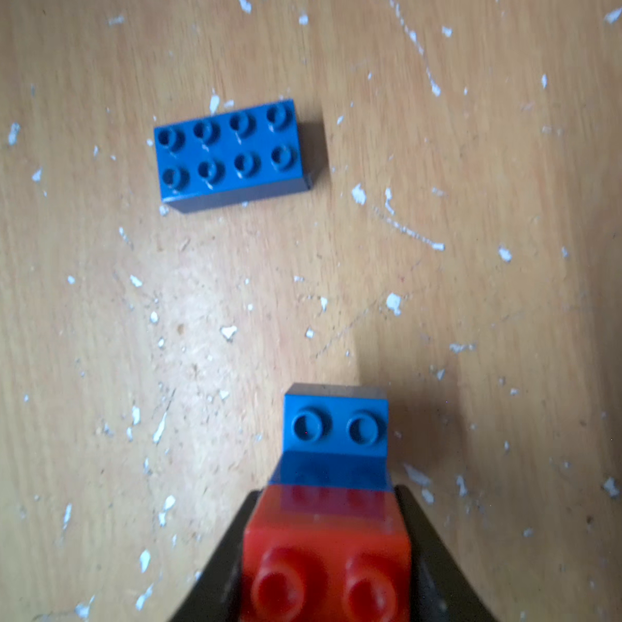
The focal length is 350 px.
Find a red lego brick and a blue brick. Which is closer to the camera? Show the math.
Red lego brick: at (328, 562), depth ≈ 6.7 cm
Blue brick: at (227, 158), depth ≈ 14.8 cm
Compare the depths: 6.7 < 14.8
Closer to the camera: red lego brick
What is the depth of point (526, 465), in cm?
15.2
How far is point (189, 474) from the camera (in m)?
0.169
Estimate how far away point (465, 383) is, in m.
0.155
